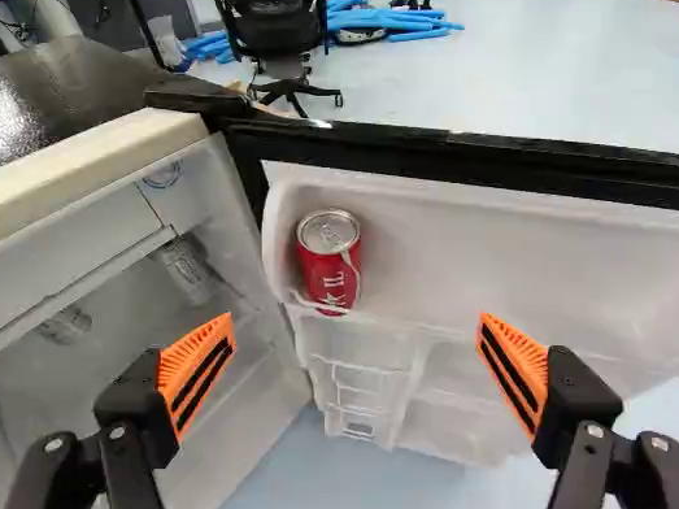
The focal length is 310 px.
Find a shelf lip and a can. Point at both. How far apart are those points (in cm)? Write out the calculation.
Shelf lip: at (373, 317), depth ≈ 31.0 cm
Can: at (327, 257), depth ≈ 25.3 cm
Difference in the image plane ≈ 7.3 cm
Depth difference = 31.0 − 25.3 = 5.7 cm
Distance = √(difference in the image plane² + depth difference²) = √(7.3² + 5.7²) = 9.3 cm
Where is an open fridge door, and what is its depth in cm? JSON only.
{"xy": [508, 160], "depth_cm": 21.9}
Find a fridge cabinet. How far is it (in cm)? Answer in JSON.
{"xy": [43, 191], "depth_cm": 19.9}
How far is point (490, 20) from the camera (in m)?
3.240
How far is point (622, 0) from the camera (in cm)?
386.9
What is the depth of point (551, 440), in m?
0.114
